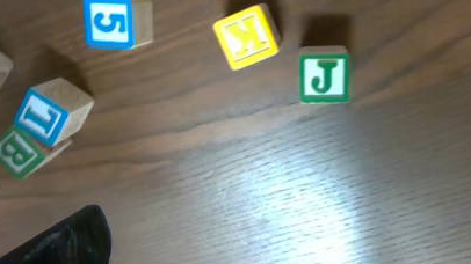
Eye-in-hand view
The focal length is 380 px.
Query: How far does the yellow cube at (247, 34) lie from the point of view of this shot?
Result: 217 mm.
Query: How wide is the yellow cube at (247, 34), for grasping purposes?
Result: I'd estimate 33 mm.
